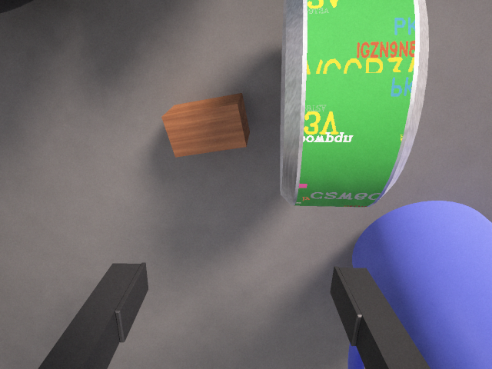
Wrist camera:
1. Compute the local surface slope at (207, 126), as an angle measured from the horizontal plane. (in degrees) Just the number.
0
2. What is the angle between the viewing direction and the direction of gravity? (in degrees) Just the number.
31
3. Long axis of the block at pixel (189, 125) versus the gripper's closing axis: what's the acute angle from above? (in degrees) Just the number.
13
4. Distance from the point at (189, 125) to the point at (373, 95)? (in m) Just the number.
0.096
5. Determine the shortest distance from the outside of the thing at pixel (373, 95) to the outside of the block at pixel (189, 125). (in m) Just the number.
0.017
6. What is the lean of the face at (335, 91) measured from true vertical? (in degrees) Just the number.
75
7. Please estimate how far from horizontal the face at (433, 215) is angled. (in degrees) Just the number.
87
